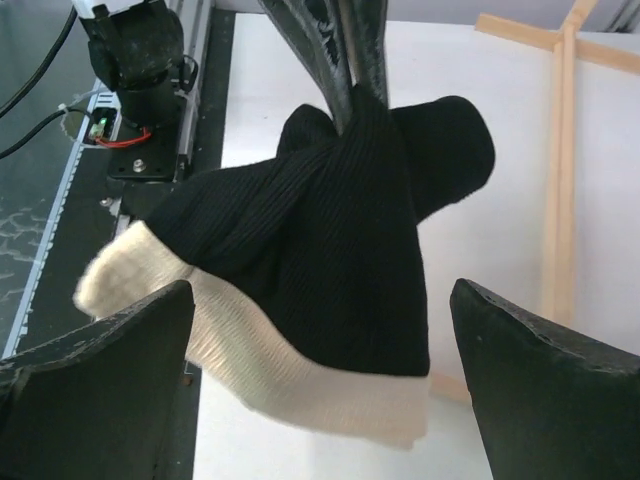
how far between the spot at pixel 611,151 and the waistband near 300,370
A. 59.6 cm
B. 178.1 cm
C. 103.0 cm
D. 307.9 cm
A. 59.6 cm
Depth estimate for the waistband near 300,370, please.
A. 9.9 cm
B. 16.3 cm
B. 16.3 cm
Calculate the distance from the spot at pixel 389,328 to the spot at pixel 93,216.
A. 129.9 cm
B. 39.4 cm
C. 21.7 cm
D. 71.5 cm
B. 39.4 cm
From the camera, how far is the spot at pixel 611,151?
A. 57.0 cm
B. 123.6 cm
A. 57.0 cm
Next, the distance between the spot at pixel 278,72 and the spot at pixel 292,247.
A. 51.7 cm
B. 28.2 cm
A. 51.7 cm
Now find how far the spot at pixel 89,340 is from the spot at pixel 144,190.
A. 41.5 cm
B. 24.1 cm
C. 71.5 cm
A. 41.5 cm
